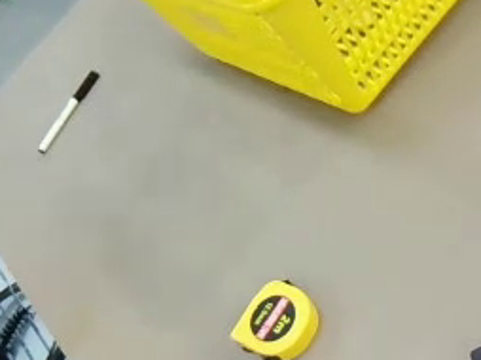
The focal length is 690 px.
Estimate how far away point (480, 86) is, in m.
0.574
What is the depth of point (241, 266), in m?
0.600
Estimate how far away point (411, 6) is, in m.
0.589
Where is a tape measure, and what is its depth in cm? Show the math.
Position in the image: (275, 323)
Edges: (259, 354), (303, 290)
Size in the image = sqrt((303 - 259)^2 + (354 - 290)^2) = 78 px
True size: about 5.9 cm
Depth = focal length * true size / size in the image = 690 * 5.9 / 78 = 52.2 cm
